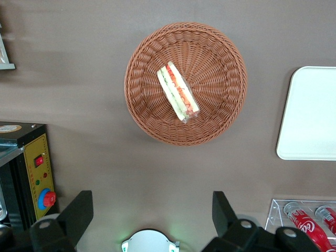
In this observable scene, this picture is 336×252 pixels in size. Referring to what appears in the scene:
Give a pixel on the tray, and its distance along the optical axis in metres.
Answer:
(312, 113), 0.561 metres

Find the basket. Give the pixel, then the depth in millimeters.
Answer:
(142, 105), 532 millimeters

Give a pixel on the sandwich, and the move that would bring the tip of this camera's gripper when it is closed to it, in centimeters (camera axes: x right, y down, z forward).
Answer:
(178,92), offset (3.3, -13.3, 29.0)

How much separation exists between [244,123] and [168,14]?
13.66 inches

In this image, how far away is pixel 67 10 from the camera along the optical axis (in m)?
0.482

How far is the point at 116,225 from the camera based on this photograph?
27.25 inches

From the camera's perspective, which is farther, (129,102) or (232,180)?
(232,180)

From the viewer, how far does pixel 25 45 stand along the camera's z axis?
1.663 ft

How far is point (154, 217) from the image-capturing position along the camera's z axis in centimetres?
68.1

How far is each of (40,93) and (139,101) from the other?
0.273 metres

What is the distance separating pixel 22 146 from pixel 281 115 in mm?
668

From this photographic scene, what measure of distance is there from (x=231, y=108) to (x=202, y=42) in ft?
0.574

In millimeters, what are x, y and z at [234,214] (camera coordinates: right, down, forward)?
(37, 49, 116)

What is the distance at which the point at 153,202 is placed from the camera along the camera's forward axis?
661mm

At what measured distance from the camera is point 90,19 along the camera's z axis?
1.602ft

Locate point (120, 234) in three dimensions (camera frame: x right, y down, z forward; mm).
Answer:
(-169, 368, 705)

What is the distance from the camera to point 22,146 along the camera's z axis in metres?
0.474

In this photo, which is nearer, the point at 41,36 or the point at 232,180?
the point at 41,36

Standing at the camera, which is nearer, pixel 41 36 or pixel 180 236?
pixel 41 36

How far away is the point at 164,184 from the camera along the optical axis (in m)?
0.640
